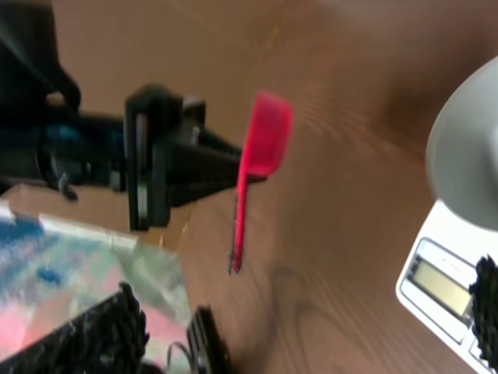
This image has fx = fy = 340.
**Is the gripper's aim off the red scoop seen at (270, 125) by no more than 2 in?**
Yes

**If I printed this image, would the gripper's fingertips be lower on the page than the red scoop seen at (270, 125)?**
Yes.

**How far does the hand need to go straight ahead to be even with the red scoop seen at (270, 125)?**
Along the gripper's pointing direction, the red scoop seen at (270, 125) lies ahead of the fingertips by 6.0 in.

